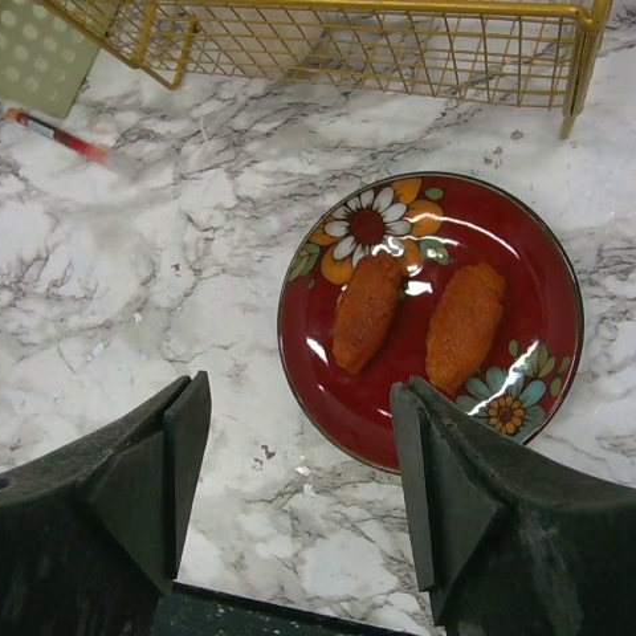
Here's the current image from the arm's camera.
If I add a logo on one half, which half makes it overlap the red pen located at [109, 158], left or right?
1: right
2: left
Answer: 2
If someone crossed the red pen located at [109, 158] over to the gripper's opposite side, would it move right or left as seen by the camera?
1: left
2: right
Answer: 2
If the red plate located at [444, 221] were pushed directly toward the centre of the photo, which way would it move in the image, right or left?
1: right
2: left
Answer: 2
